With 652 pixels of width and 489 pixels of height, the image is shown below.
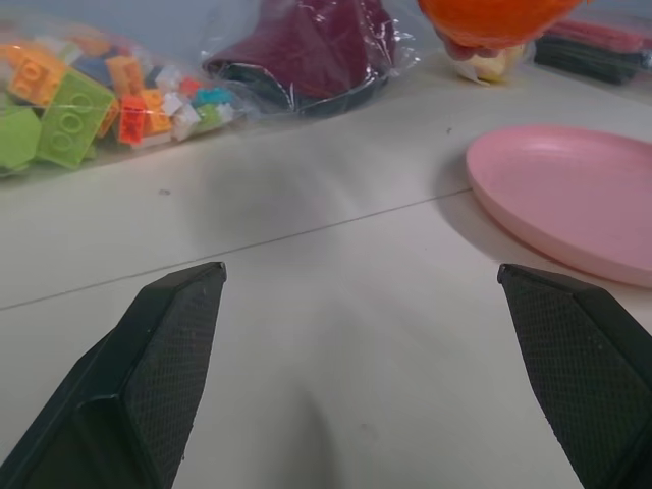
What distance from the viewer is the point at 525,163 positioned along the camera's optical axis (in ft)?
1.054

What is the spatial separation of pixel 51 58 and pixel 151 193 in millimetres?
142

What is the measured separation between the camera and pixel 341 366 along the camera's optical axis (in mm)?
173

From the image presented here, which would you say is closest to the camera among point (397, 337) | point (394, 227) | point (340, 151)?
point (397, 337)

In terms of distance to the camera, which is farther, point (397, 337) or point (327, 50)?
point (327, 50)

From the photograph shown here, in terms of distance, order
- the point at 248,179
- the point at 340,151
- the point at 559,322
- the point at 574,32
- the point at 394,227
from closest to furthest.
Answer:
the point at 559,322
the point at 394,227
the point at 248,179
the point at 340,151
the point at 574,32

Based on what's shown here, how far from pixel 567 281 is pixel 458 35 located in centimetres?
10.5

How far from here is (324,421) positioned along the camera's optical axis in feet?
0.503

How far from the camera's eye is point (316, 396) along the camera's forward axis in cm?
16.1

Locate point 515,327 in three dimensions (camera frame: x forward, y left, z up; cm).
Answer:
(9.4, -4.5, -1.9)

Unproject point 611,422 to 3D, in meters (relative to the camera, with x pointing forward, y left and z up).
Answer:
(0.063, -0.046, -0.028)

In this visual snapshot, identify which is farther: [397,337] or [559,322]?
[397,337]

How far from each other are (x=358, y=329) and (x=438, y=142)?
239 mm

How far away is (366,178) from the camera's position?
0.308 meters

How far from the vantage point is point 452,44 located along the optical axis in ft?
0.513

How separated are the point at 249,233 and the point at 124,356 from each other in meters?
0.190

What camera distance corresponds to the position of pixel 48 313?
0.634 feet

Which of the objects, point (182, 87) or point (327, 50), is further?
point (327, 50)

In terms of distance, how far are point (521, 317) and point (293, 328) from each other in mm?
116

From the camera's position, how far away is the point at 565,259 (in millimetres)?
222

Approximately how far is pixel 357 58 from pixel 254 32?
111mm

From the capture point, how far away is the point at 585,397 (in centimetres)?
7.0

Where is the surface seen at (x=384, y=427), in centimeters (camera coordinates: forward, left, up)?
(15.2, -2.2, -6.9)
